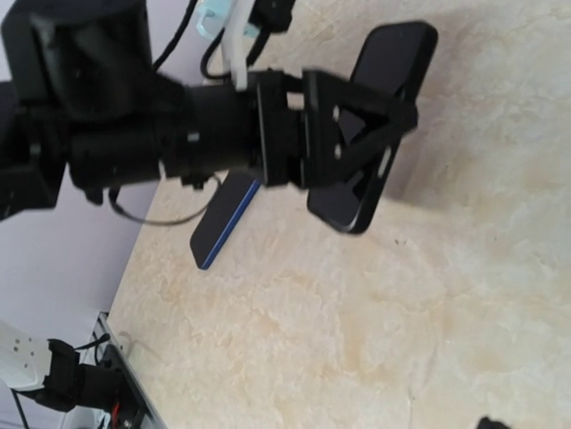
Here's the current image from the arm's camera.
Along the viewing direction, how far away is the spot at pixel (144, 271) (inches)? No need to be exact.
28 inches
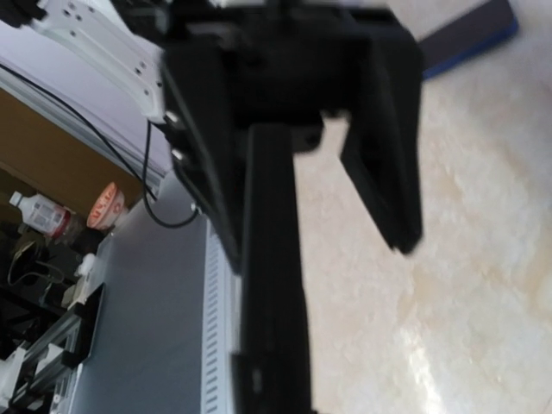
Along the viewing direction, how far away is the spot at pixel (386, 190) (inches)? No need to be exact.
7 inches
